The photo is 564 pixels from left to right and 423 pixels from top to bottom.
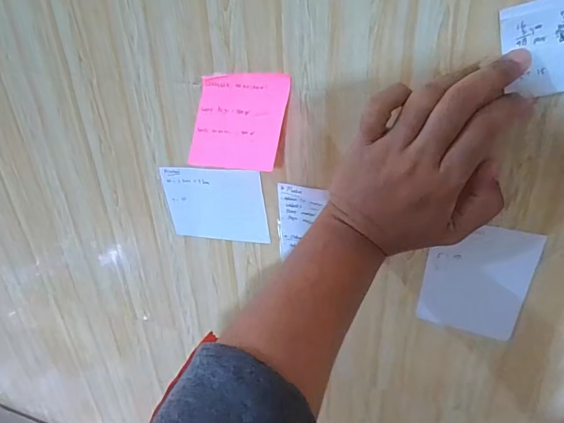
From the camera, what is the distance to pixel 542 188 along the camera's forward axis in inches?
11.21

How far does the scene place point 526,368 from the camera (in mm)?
357

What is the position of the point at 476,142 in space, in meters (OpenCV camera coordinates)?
(0.114, -0.040, 0.248)

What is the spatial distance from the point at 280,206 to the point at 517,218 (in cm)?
18.3

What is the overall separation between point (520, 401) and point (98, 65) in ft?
1.569

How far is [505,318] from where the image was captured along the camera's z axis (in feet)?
1.116

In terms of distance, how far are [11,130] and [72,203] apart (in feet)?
0.324

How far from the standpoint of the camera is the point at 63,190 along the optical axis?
47.0 centimetres

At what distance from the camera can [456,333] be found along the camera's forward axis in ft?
1.201

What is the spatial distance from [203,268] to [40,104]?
23.1 cm

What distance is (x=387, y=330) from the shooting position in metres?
0.395

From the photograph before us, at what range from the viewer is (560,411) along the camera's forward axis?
1.200ft

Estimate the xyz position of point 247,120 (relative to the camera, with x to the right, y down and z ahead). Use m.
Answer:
(-0.026, -0.070, 0.324)

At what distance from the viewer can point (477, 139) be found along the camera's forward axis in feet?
0.808

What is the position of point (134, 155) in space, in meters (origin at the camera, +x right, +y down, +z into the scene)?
(-0.142, -0.054, 0.407)

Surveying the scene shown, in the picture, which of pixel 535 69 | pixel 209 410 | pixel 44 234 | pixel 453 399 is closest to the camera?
pixel 209 410

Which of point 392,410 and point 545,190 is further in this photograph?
point 392,410

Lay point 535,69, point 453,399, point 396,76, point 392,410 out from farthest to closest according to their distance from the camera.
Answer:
1. point 392,410
2. point 453,399
3. point 396,76
4. point 535,69

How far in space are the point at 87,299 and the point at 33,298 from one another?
0.111m

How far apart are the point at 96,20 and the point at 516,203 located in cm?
35.8

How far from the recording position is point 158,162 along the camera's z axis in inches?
15.66

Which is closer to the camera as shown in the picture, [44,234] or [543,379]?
[543,379]

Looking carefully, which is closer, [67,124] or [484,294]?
[484,294]
